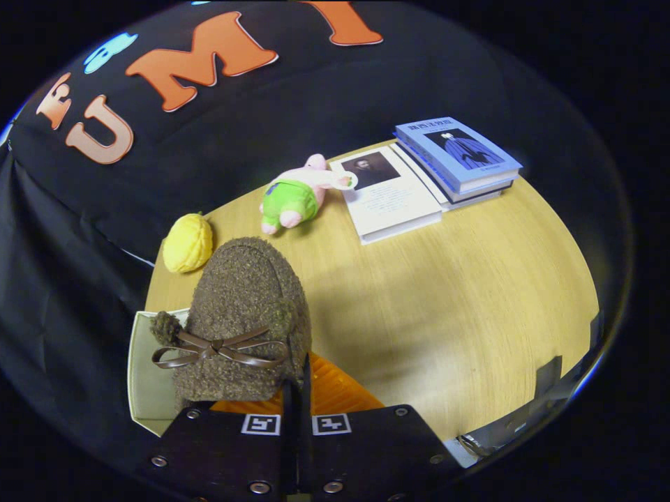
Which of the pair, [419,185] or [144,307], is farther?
[144,307]

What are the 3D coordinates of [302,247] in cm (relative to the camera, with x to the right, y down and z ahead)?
(-6.8, -0.8, 48.3)

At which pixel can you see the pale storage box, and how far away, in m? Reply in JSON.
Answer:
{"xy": [146, 384], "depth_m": 0.227}

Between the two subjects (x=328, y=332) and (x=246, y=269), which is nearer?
(x=246, y=269)

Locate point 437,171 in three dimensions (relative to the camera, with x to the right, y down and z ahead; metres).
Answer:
(0.209, -0.181, 0.400)

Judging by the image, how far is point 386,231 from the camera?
41.9 centimetres

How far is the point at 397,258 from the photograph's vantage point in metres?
0.40

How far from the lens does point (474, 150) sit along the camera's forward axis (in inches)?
14.16

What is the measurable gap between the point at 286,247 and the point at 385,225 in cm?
22.2

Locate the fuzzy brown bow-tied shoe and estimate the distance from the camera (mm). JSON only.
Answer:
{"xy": [246, 314], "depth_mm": 119}

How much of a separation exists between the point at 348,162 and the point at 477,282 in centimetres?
44.3

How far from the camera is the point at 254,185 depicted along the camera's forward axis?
76.6 centimetres

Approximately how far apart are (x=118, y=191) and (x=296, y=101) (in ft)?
2.55

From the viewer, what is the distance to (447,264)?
14.42 inches

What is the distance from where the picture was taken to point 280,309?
126 mm

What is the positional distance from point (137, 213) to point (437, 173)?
3.543 feet

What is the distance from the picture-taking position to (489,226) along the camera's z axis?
1.230 feet

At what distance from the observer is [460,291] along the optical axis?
1.093ft

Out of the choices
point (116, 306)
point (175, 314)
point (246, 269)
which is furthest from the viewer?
point (116, 306)
